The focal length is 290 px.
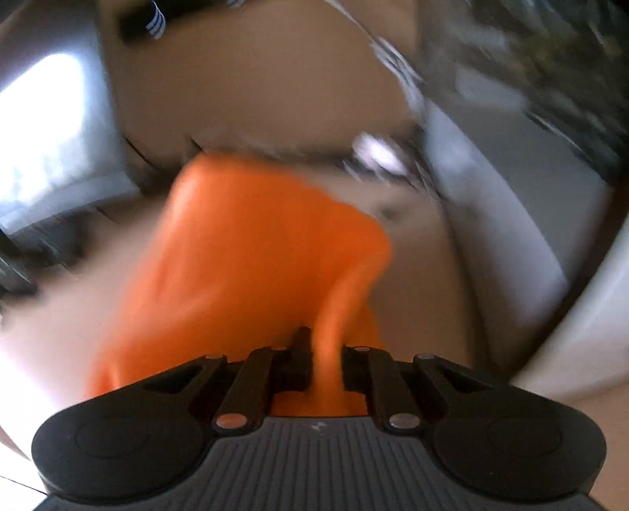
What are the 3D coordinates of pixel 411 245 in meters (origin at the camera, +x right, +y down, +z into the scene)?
(0.089, -0.021, 0.271)

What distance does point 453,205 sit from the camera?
25.7 centimetres

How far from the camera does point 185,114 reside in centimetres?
41.1

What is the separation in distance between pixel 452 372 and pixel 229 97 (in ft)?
1.528

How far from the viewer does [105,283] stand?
29.8 cm

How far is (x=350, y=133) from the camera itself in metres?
0.410

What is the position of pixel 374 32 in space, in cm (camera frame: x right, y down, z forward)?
(7.5, -31.8, 29.9)

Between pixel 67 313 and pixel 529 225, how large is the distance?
1.508 ft

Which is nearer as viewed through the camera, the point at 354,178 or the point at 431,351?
the point at 431,351

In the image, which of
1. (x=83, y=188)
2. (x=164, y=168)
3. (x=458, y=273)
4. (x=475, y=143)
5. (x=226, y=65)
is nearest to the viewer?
(x=475, y=143)

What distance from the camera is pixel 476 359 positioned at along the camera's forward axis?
178 millimetres

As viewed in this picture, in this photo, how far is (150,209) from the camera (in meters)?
0.415

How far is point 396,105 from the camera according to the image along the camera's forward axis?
370mm

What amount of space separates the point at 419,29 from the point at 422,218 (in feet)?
0.897

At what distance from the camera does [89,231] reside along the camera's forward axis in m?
0.412

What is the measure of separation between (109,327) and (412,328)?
0.291 metres

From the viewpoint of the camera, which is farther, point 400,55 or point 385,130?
point 385,130
